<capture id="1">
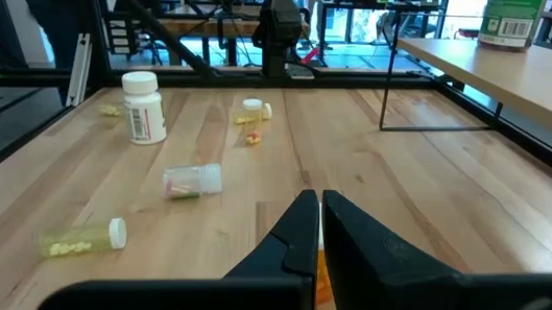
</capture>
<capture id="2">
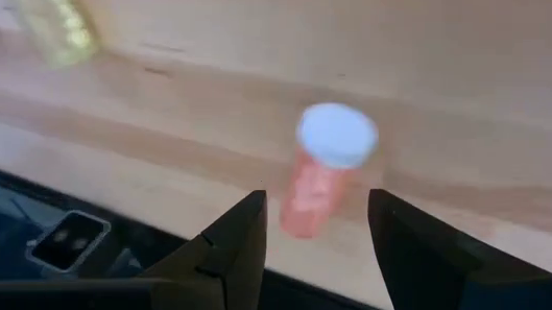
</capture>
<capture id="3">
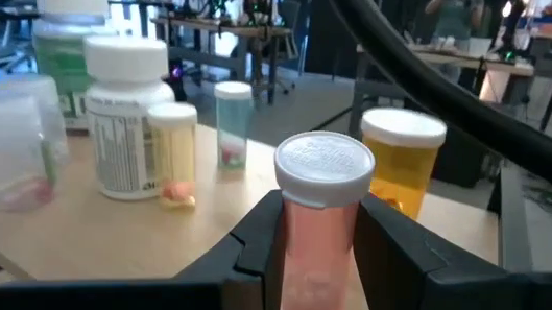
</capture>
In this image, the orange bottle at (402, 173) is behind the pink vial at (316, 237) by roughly 3.2 inches.
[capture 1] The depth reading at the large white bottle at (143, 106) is 18.3 inches.
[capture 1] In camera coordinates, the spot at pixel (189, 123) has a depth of 22.1 inches.
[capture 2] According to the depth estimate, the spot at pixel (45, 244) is 9.4 inches from the camera.
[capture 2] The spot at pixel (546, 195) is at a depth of 4.5 inches.
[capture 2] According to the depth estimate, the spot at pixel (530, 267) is 2.3 inches from the camera.
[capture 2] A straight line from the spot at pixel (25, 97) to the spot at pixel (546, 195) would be 11.2 inches long.
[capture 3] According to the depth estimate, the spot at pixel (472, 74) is 93.9 inches from the camera.
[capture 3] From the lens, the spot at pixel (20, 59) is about 153.4 inches away.
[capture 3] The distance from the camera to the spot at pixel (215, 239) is 7.2 inches.
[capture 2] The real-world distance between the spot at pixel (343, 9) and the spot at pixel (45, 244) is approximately 9.8 inches.
